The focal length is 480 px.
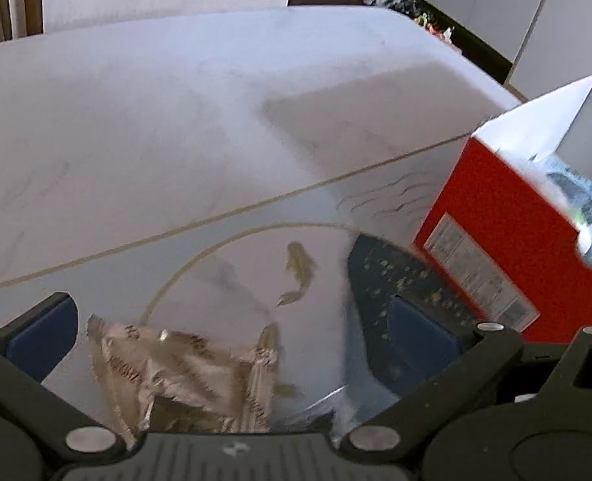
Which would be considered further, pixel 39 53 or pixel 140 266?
pixel 39 53

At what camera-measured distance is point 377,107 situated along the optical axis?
0.469 metres

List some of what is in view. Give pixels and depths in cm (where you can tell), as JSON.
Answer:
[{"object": "white table", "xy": [45, 139], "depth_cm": 34.5}, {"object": "crumpled silver foil packet", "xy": [181, 378]}, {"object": "red box", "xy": [497, 242], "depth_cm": 29.8}]

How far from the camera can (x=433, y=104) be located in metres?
0.500

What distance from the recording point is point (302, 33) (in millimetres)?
534

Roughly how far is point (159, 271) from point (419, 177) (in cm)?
23.8

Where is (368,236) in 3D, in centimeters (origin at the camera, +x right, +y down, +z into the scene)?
(5.3, -0.2, 35.9)

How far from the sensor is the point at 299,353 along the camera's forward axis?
11.35 inches

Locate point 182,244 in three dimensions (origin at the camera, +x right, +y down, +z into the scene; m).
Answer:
(-0.075, 0.003, 0.317)

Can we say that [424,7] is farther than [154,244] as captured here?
Yes

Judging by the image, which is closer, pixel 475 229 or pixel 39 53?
pixel 475 229

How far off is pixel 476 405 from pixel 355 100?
1.394 feet

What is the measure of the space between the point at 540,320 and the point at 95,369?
0.272 meters

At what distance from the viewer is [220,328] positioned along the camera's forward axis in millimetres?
286

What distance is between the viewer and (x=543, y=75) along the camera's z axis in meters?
1.860

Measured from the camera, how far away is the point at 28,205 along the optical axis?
0.304 m

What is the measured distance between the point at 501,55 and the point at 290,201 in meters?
2.072

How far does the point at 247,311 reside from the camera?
29.8cm
